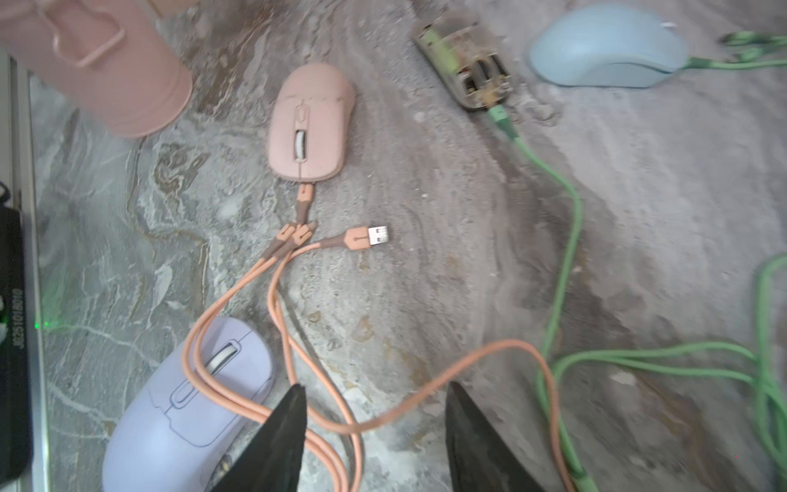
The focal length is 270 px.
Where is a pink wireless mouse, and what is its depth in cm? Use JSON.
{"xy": [315, 101], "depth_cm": 20.4}
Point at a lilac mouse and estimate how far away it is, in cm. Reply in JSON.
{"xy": [173, 434], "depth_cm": 13.6}
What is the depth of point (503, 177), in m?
0.207
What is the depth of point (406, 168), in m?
0.217
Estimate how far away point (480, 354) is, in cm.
16.6
